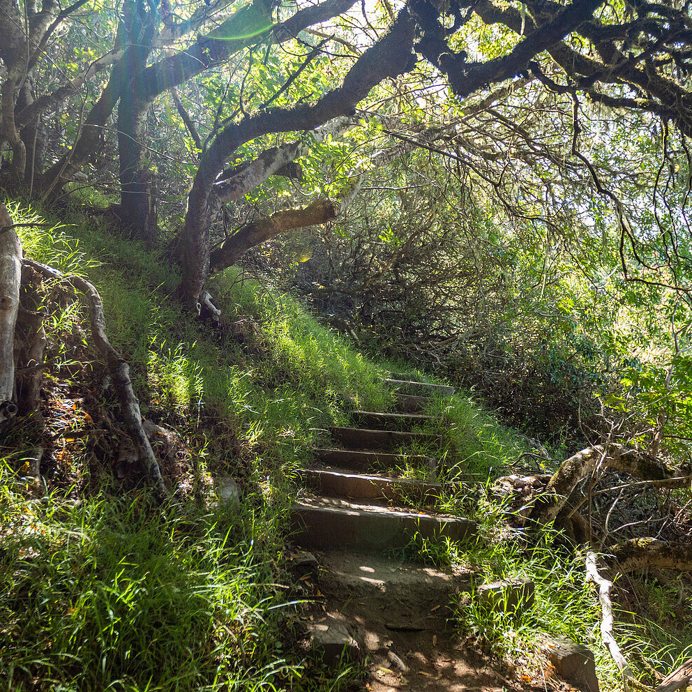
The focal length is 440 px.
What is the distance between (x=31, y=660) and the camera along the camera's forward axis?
4.81 ft

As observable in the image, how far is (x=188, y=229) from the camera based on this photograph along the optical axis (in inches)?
180

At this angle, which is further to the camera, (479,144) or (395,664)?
(479,144)

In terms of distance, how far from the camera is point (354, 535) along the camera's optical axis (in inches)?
131

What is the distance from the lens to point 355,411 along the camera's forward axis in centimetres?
500

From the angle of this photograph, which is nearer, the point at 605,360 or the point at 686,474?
the point at 686,474

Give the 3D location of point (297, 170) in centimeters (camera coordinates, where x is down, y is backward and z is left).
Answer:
(-190, -481, 53)

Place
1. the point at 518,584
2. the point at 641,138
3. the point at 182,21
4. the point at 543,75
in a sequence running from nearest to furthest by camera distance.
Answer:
the point at 518,584 → the point at 543,75 → the point at 182,21 → the point at 641,138

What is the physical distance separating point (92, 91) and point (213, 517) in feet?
19.5

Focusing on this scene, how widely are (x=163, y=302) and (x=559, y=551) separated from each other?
422cm

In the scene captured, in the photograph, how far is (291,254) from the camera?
26.7 feet

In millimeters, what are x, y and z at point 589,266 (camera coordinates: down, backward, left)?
(-944, -5347, -2905)

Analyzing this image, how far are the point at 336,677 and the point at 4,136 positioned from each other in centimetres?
516

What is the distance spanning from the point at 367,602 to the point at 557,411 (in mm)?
6459

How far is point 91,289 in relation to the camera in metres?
2.88

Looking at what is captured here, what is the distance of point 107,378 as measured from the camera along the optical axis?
2.84 metres

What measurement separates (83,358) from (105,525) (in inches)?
52.1

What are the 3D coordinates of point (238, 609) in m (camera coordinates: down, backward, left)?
(1.26, -2.11, 0.51)

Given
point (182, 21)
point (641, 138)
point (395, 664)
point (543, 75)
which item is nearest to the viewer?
point (395, 664)

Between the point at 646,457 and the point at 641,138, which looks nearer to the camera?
the point at 646,457

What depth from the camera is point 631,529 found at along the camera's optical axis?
191 inches

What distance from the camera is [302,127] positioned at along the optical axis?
4119 mm

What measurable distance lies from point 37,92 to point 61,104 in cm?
39
